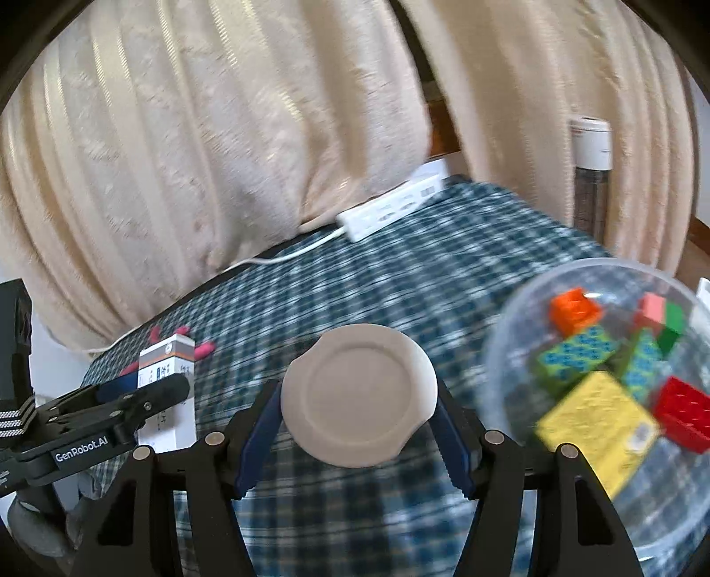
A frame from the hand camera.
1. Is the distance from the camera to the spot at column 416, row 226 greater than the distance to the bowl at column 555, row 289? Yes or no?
Yes.
